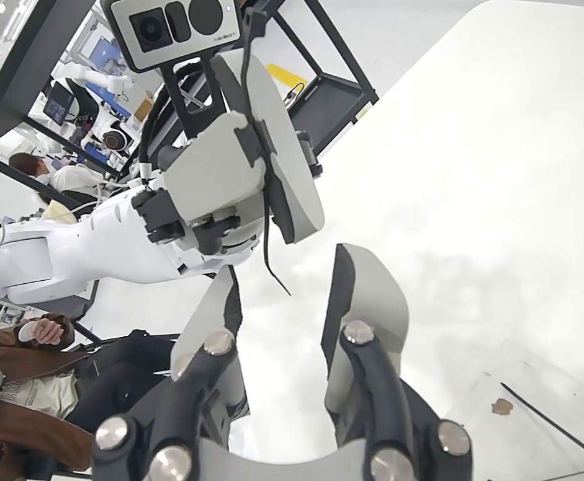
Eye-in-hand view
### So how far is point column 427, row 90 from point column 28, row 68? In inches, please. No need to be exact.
32 inches

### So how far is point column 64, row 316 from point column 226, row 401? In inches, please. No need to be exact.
50 inches

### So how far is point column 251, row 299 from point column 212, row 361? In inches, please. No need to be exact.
15 inches

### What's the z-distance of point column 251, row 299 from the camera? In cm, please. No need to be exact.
45 centimetres

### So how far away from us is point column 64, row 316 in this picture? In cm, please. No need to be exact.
104 centimetres

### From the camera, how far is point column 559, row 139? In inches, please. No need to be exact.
10 inches

